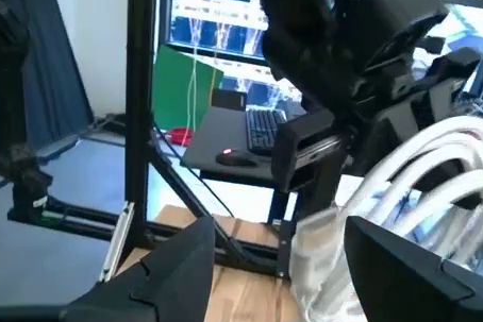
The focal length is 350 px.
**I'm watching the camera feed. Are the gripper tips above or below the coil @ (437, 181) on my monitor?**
below

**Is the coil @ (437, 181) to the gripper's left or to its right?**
right

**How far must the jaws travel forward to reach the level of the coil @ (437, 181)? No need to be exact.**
approx. 0.10 meters

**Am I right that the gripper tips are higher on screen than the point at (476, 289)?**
yes

